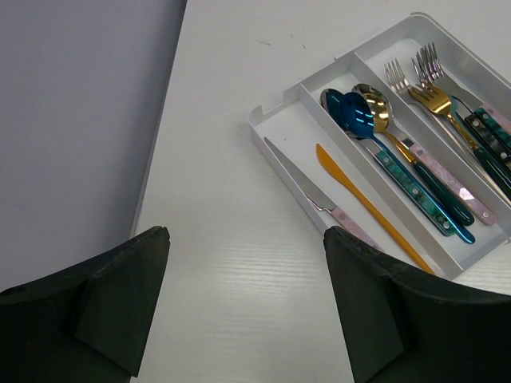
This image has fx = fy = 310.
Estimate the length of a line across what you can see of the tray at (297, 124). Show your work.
True size ~ 27.0 cm
Edge pixels: (340, 55), (485, 255)
Size in pixels = sqrt((485 - 340)**2 + (255 - 55)**2) = 247 px
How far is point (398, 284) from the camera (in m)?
0.075
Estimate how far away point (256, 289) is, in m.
0.323
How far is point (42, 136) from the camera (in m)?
0.397
